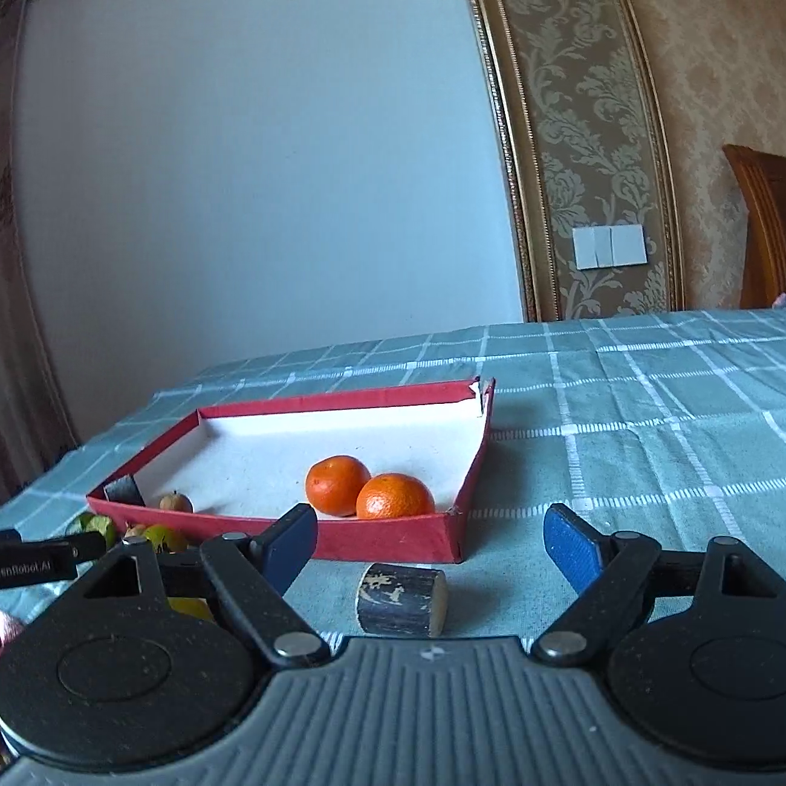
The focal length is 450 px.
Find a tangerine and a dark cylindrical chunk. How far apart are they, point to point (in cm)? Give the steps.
Tangerine: pixel (393, 495), depth ≈ 24.0 cm
Dark cylindrical chunk: pixel (400, 601), depth ≈ 17.8 cm
Offset across the image ≈ 3.5 cm
Depth offset = 24.0 - 17.8 = 6.2 cm
Straight-line distance = √(offset across the image² + depth offset²) = √(3.5² + 6.2²) = 7.1 cm
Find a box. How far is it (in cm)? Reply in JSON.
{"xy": [242, 459], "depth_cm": 39.4}
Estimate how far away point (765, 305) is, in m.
0.888
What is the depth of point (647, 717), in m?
0.039
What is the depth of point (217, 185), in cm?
84.1
